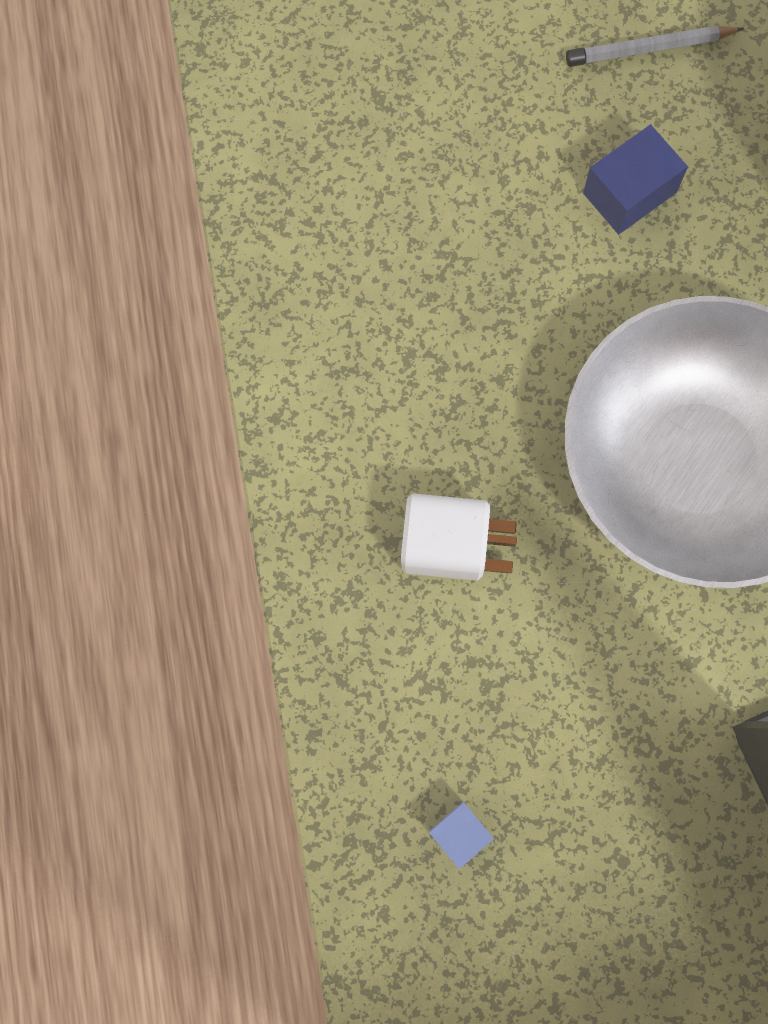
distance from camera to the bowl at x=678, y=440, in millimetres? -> 678
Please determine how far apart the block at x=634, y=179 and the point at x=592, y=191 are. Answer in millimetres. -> 28
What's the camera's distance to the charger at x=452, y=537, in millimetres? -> 633
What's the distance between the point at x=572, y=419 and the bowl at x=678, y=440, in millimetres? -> 74
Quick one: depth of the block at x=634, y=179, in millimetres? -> 681
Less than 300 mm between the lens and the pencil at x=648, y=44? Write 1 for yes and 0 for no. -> 0
